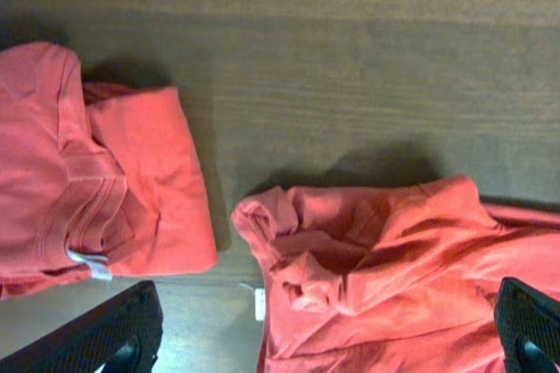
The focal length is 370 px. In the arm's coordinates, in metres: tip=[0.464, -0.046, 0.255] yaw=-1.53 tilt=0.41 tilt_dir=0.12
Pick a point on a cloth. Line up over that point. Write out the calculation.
Cloth: at (387, 260)
Spot straight below the gripper: (339, 194)
Gap right in the image ≈ 0.040 m
Gap up in the image ≈ -0.050 m
Image right, in the arm's axes = (cos(yaw), sin(yaw)) = (cos(-1.53), sin(-1.53)) = (0.041, -0.999)
Image up, in the arm's axes = (-sin(yaw), cos(yaw)) = (0.999, 0.041)
Move = gap right · image right + gap up · image up = 0.040 · (0.041, -0.999) + (-0.050) · (0.999, 0.041) = (-0.048, -0.042) m
New position = tip + move = (0.464, -0.046) + (-0.048, -0.042) = (0.416, -0.088) m
Distance to move = √((-0.048)² + (-0.042)²) = 0.064 m
Lined up already (within 0.02 m)? 0.064 ≥ 0.02, so no
